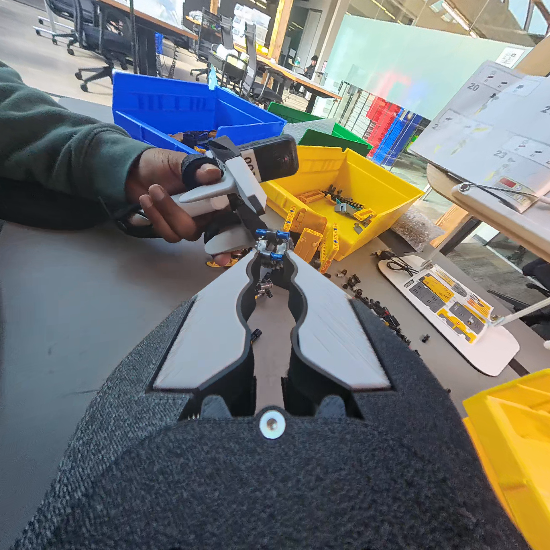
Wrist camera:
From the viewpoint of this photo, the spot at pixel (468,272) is 2270 mm away.
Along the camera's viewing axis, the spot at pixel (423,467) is 45 mm out.
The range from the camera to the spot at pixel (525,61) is 299 mm.
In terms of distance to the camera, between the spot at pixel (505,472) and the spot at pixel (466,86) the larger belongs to the spot at pixel (466,86).
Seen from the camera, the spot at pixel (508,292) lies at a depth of 2218 mm.
